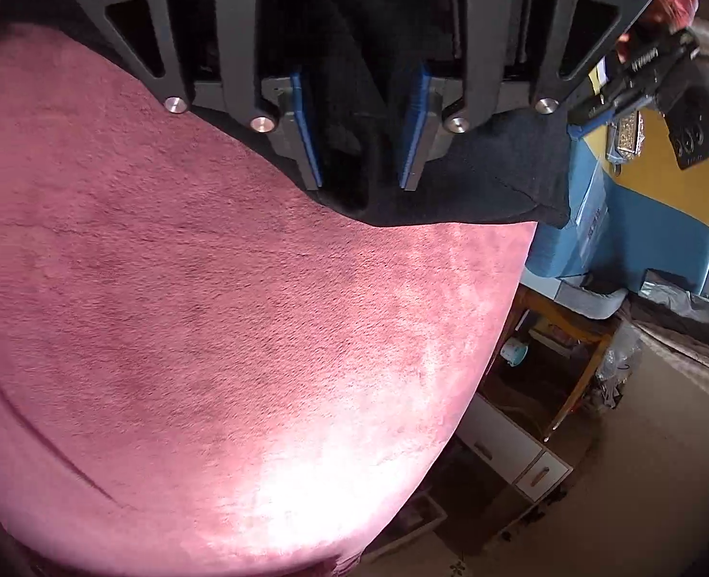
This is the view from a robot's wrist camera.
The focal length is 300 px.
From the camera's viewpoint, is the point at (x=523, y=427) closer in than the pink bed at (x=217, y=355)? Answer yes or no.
no
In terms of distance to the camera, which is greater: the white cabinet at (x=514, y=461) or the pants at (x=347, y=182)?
the white cabinet
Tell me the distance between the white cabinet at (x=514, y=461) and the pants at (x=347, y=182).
57.5 inches
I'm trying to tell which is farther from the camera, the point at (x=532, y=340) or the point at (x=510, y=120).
the point at (x=532, y=340)
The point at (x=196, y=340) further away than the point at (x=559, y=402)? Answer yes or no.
no
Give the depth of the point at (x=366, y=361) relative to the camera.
9.8 inches
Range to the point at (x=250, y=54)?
1.8 inches
